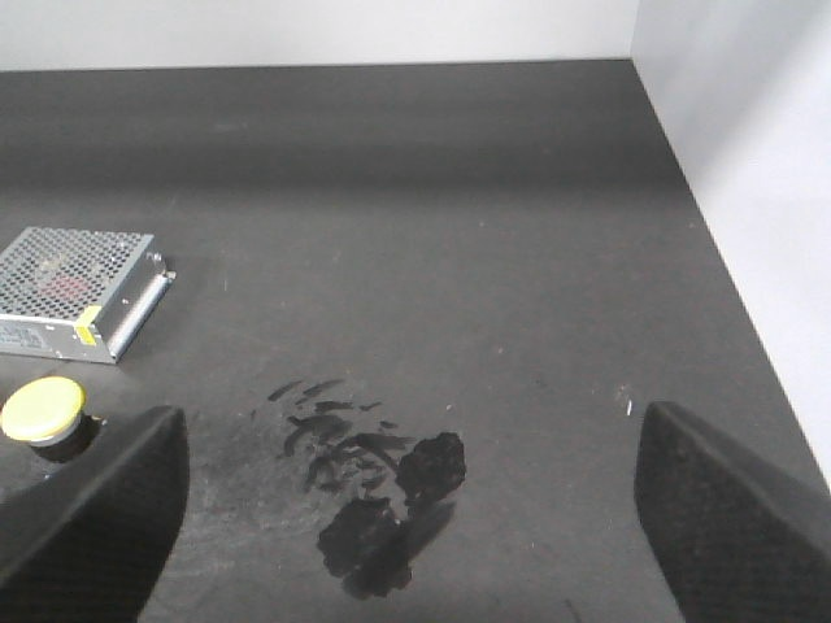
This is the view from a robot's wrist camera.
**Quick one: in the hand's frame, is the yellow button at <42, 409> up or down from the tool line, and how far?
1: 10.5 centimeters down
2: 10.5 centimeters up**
1

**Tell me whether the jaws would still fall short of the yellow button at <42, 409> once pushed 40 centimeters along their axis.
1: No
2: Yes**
1

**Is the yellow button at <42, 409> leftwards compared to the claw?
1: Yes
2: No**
1

